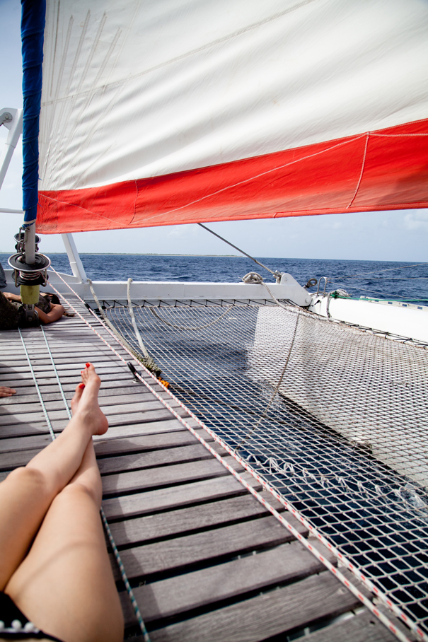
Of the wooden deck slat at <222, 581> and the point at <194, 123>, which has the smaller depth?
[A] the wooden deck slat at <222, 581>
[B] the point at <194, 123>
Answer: A
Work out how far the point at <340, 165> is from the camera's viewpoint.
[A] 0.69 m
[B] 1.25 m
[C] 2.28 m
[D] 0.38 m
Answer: B
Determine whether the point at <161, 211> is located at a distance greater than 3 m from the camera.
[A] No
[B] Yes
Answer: A
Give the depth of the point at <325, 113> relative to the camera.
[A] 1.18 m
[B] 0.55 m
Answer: A
